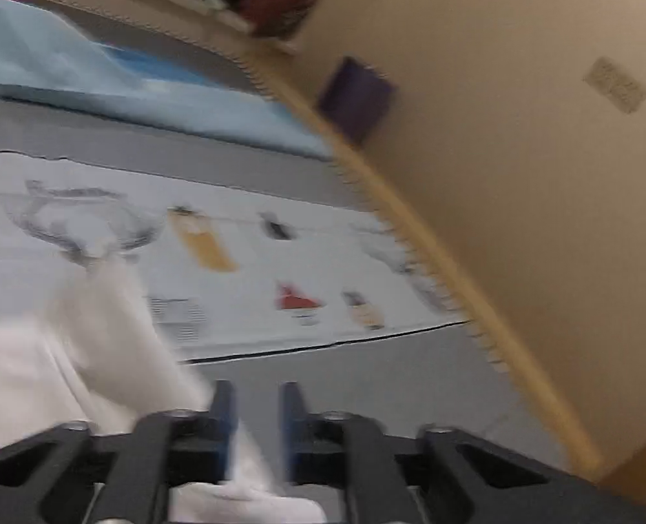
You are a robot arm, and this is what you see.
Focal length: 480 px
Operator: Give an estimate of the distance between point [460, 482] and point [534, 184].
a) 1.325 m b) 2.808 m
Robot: a
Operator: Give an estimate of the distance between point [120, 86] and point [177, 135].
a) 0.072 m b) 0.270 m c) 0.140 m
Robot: c
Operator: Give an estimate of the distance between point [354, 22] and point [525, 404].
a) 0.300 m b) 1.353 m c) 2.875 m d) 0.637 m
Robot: b
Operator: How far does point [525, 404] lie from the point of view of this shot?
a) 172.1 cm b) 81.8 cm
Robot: b
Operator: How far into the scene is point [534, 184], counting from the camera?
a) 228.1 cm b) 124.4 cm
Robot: b
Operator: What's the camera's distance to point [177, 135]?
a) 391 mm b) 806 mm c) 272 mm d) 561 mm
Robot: b
